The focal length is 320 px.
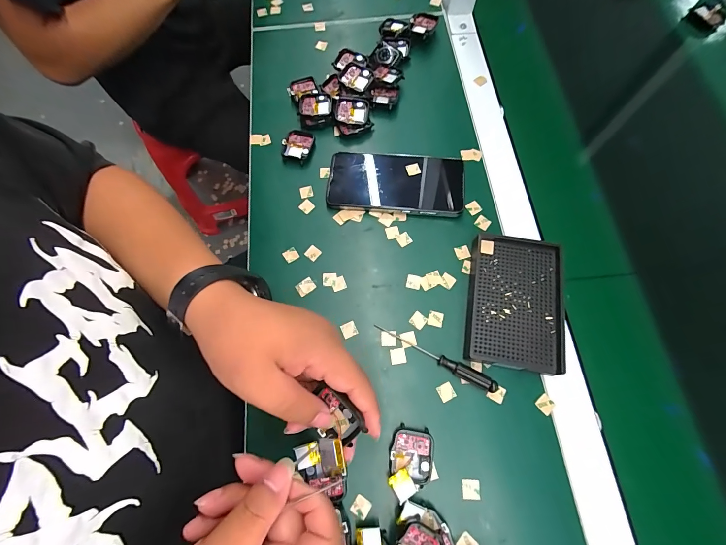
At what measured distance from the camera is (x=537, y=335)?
328 millimetres

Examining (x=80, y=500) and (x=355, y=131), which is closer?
(x=80, y=500)

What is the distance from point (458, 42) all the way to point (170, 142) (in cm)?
66.9

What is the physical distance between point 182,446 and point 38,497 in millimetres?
95

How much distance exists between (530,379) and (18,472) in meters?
0.376

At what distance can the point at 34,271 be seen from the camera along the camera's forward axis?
0.189m

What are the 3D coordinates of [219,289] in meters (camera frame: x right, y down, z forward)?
(-0.107, 0.013, 0.242)

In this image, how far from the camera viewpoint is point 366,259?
0.375 metres

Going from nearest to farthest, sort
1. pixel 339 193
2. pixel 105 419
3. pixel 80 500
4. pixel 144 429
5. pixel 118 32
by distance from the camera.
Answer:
pixel 80 500
pixel 105 419
pixel 144 429
pixel 339 193
pixel 118 32

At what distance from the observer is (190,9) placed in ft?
2.132

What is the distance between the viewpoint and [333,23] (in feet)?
1.645

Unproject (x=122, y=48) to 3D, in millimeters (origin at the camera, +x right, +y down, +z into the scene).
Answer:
(-387, -361, 522)

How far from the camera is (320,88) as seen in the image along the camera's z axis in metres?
0.449

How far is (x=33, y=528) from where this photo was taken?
16.0 cm

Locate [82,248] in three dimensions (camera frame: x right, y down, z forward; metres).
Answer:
(-0.201, -0.018, 0.233)

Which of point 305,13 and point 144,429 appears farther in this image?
point 305,13

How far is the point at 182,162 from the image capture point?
2.928ft

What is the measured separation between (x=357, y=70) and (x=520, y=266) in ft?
1.077

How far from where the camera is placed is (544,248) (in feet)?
1.162

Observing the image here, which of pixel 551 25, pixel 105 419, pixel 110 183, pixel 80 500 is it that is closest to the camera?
pixel 80 500

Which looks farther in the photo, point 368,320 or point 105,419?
point 368,320

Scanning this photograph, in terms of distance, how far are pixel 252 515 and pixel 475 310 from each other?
25.7 cm

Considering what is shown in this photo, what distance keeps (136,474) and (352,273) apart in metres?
0.247
